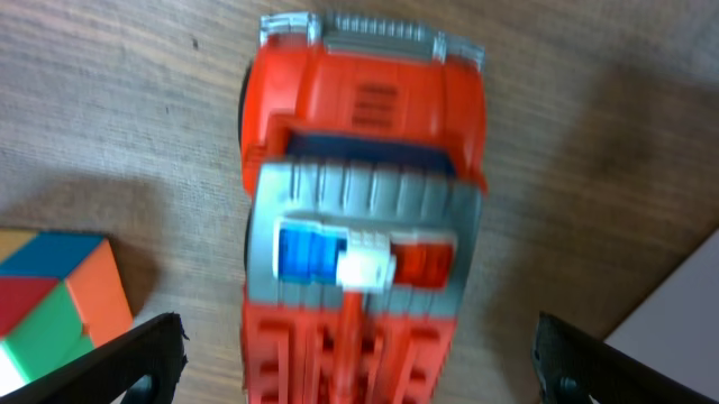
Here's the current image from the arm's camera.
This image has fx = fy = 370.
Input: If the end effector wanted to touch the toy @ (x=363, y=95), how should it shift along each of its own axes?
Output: 2 millimetres to the right, then 60 millimetres up, then 3 millimetres forward
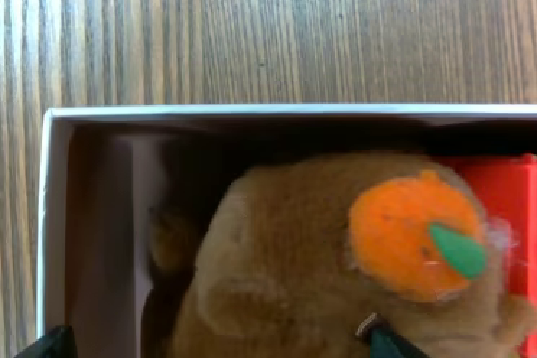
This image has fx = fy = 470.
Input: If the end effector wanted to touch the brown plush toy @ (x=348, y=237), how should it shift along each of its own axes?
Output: 26 millimetres to the right, then 18 millimetres up, then 13 millimetres forward
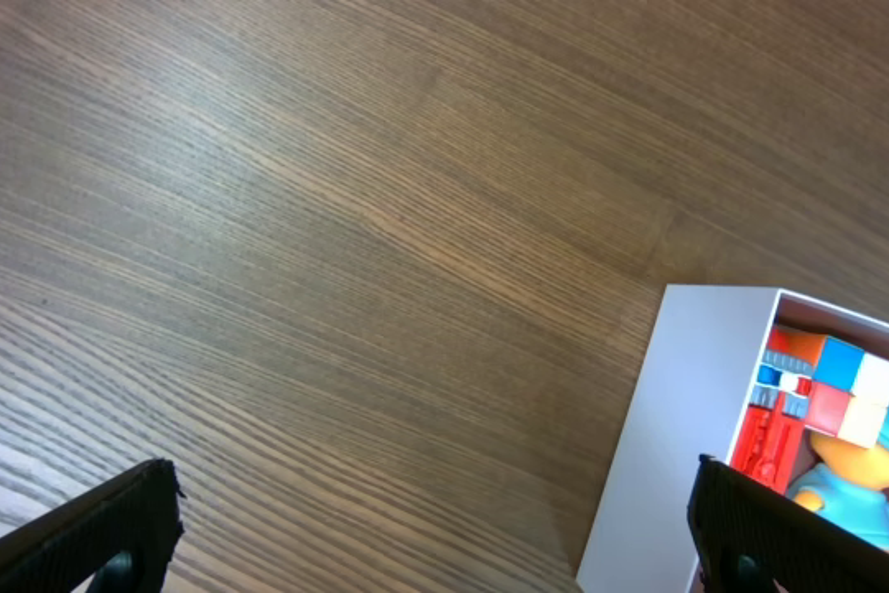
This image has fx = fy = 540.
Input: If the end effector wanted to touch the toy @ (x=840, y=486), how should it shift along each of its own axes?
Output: 238 millimetres to the right, then 164 millimetres down, then 160 millimetres forward
